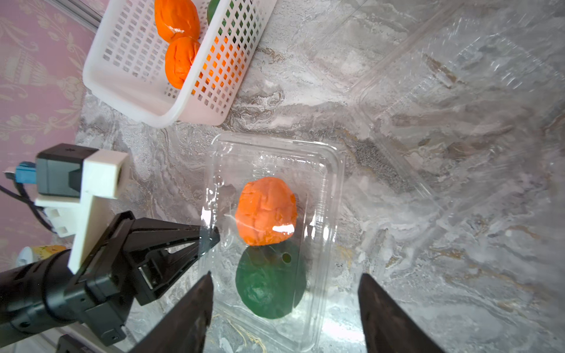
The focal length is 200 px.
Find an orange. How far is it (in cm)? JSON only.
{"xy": [265, 215], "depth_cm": 18.6}
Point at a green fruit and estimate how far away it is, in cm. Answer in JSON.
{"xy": [271, 270], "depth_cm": 18.8}
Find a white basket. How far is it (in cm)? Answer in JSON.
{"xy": [124, 77], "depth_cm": 36.0}
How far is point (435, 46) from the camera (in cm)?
22.0
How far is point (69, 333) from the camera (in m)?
0.398
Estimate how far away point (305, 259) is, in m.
0.238
